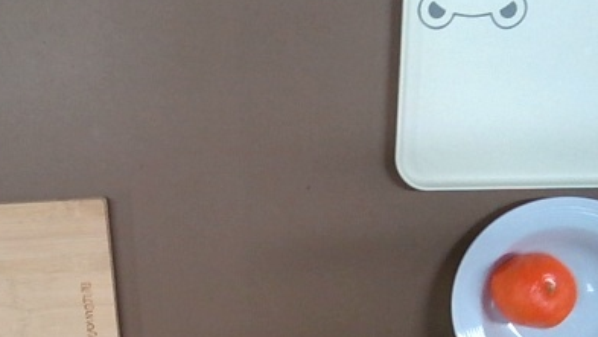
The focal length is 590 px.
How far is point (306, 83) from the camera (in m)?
0.567
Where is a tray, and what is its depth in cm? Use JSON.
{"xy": [553, 70], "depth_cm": 56.9}
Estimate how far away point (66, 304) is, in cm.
59.7
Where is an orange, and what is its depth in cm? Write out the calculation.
Location: (530, 284)
Edge pixels: (489, 289), (575, 289)
Size in pixels = 575 - 489 = 86 px
True size ≈ 8.1 cm
Distance from the camera = focal length * true size / size in pixels = 590 * 8.1 / 86 = 55.6 cm
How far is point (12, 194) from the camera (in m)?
0.583
